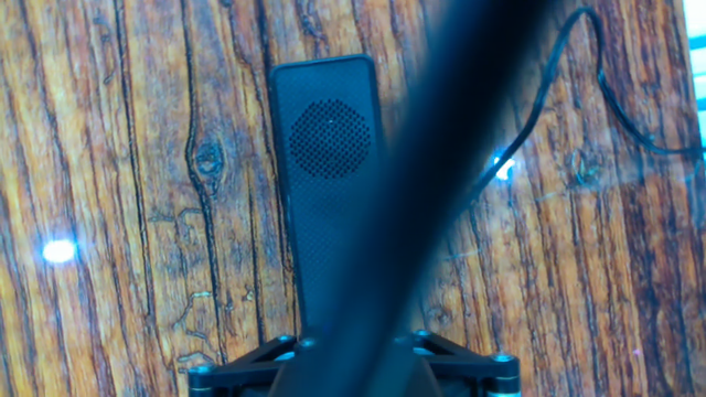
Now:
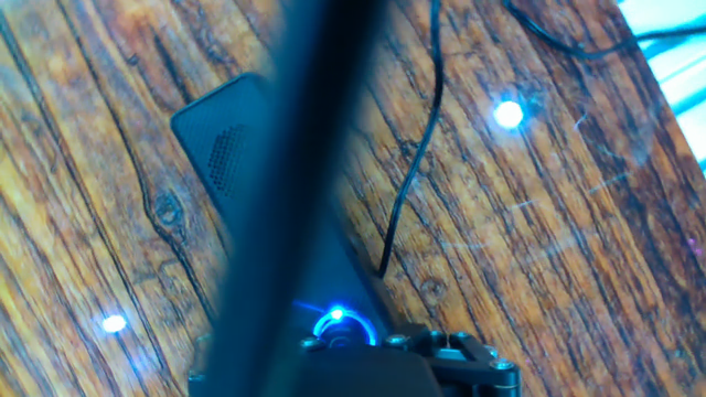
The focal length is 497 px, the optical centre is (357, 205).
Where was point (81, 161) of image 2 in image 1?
[138, 82]
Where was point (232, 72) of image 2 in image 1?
[319, 47]
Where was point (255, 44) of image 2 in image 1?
[351, 29]
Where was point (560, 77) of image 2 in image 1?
[623, 160]
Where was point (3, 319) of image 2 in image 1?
[2, 214]
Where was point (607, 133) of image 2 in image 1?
[647, 225]
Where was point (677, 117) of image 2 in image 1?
out of view
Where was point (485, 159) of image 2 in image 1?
[530, 211]
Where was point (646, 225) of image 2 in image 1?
[655, 319]
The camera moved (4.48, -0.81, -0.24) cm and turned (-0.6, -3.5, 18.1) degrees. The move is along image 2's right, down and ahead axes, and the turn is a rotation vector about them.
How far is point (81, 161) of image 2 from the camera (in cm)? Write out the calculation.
Same point in image 1: (138, 82)
Lens distortion: small
Without the rotation = (138, 82) rotated by (0.6, 3.5, -18.1) degrees = (145, 148)
Parallax in x = 145 - 81 = 64 px
Pixels from centre = 145 - 357 = -212 px
Depth = (focal length × move right - pixels from centre × move ahead) / parallax = (497 × 4.48 - (-212) × (-0.24)) / 64 = (2226.56 - 50.88) / 64 = 2175.68 / 64 = 34.0 cm
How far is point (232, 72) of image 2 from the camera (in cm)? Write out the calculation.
Same point in image 1: (319, 47)
Lens distortion: small
Without the rotation = (319, 47) rotated by (0.6, 3.5, -18.1) degrees = (301, 57)
Parallax in x = 301 - 232 = 69 px
Pixels from centre = 301 - 357 = -56 px
Depth = (focal length × move right - pixels from centre × move ahead) / parallax = (497 × 4.48 - (-56) × (-0.24)) / 69 = (2226.56 - 13.44) / 69 = 2213.12 / 69 = 32.1 cm
